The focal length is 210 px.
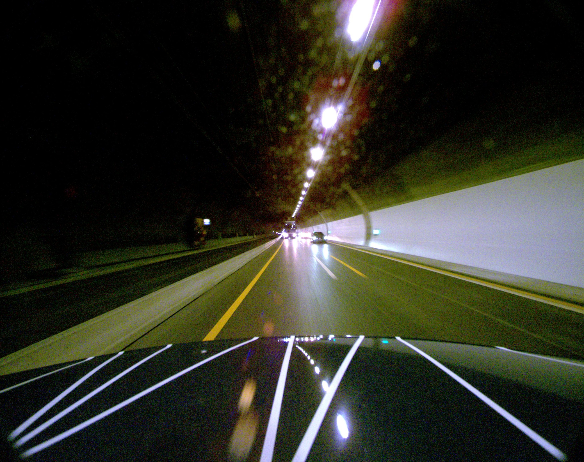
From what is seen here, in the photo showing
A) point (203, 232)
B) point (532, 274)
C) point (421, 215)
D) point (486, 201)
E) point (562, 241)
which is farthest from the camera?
point (203, 232)

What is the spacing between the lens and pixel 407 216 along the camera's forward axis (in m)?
12.2

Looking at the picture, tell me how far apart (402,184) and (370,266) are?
5.38m

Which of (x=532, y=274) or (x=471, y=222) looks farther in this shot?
(x=471, y=222)

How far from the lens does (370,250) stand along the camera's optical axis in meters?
15.7

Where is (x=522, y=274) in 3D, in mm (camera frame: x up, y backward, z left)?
(-1246, -6248, -6985)

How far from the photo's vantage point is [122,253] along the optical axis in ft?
38.4

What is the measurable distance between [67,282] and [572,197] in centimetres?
1553

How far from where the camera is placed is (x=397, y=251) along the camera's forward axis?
13202mm

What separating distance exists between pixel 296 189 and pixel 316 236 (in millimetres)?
7791

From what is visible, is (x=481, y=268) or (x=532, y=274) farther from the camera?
(x=481, y=268)

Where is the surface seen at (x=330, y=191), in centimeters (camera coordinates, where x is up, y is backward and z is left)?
(463, -2283, -416)

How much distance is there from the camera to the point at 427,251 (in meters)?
10.4

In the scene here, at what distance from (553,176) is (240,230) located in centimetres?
3942

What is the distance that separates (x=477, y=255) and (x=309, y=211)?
38832 mm

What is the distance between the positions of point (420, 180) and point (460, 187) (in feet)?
6.73

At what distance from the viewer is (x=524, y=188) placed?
592 cm

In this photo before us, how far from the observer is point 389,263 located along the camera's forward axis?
9.85 metres

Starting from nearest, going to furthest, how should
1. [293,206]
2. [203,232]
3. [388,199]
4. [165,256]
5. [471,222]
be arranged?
1. [471,222]
2. [388,199]
3. [165,256]
4. [203,232]
5. [293,206]

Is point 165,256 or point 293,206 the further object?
point 293,206

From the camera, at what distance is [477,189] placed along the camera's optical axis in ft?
24.2

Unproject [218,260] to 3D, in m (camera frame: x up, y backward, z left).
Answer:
(-1.69, -12.61, 4.57)

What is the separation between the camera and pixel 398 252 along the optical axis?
1296cm
